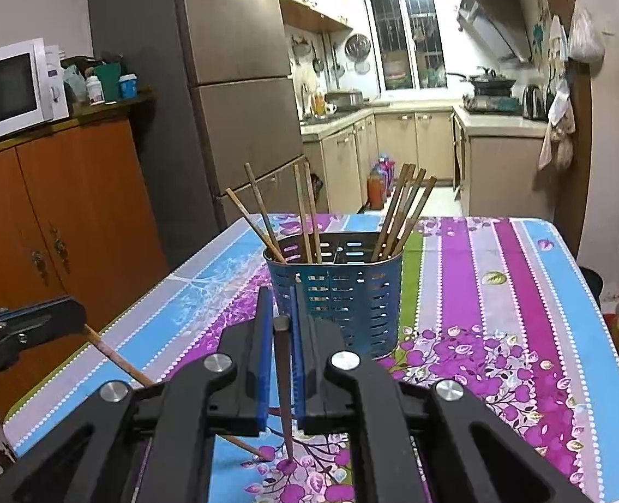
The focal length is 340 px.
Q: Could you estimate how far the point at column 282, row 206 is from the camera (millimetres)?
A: Seen from the camera, the point at column 282, row 206 lies at a depth of 1325 millimetres.
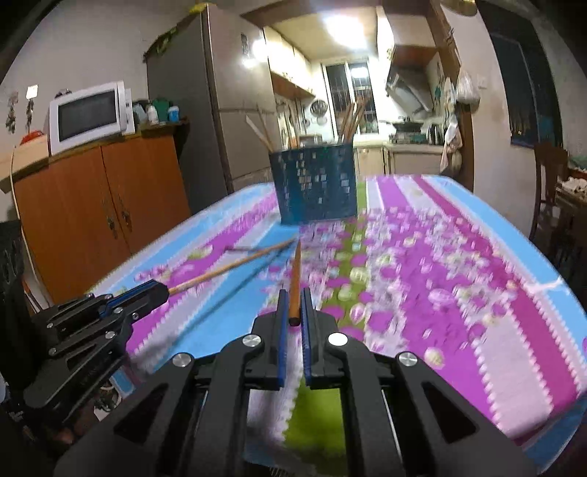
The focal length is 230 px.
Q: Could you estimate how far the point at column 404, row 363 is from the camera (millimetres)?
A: Seen from the camera, the point at column 404, row 363 lies at a depth of 63 millimetres.
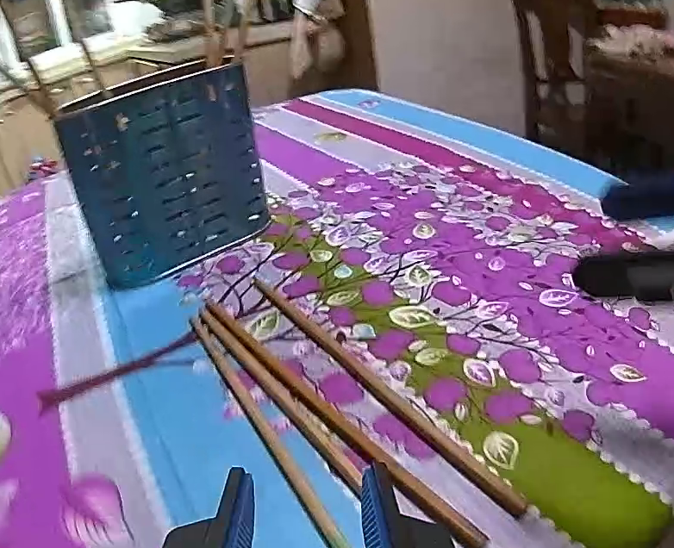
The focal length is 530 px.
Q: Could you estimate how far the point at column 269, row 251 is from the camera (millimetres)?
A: Seen from the camera, the point at column 269, row 251 lies at a depth of 408 millimetres.
